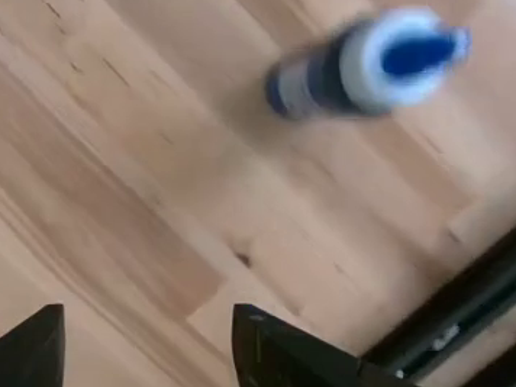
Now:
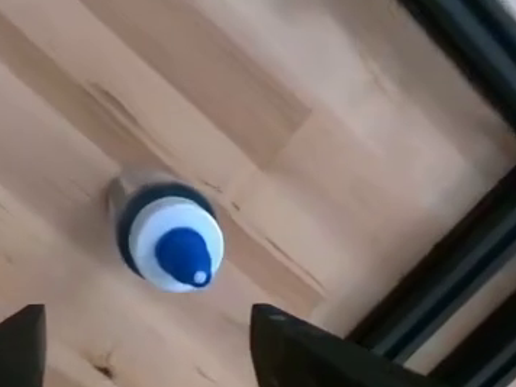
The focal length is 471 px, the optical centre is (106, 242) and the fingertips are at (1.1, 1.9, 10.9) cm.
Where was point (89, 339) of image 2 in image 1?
[231, 226]
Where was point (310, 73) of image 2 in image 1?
out of view
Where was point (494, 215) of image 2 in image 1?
out of view
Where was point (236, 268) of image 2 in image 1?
[385, 160]
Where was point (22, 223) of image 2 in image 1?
[182, 103]
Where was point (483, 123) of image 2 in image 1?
out of view
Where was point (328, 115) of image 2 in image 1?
[500, 4]
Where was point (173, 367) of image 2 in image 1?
[311, 260]
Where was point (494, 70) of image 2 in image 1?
out of view
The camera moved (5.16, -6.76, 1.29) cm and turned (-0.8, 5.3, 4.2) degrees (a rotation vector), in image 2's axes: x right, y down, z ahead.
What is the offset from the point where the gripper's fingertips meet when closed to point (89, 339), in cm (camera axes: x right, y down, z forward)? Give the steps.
Match in image 1: (231, 226)
Lens distortion: small
Without the rotation = (231, 226) rotated by (0.8, -5.3, -4.2) degrees = (184, 212)
Shift in y = 212 - 339 = -127 px
Pixels from centre = 212 - 242 = -30 px
Depth = (focal length * move down - pixels from centre * move ahead) / shift = (471 * (-6.76) - (-30) * 1.29) / (-127) = (-3183.96 - (-38.7)) / (-127) = -3145.26 / (-127) = 24.8 cm
Right of the camera = (x - centre x) * depth / focal length = (89 - 106) * 24.8 / 471 = -0.9 cm
Down from the camera = (y - centre y) * depth / focal length = (339 - 242) * 24.8 / 471 = 5.1 cm
Offset = (right, down, depth) - fingertips = (-0.9, 5.1, 24.8) - (1.1, 1.9, 10.9) = (-2.0, 3.2, 13.9) cm
Is that point where the fingertips would close? no
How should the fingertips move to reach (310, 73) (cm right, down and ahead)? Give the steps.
Match in image 1: out of view, so can't triangulate
Depth by eye ~ 21.7 cm
Right of the camera ~ 9.5 cm
Down from the camera ~ -7.9 cm
Offset = (right, down, depth) - fingertips = (9.5, -7.9, 21.7) - (1.1, 1.9, 10.9) = (8.4, -9.8, 10.8) cm
Is that point where the fingertips would close? no
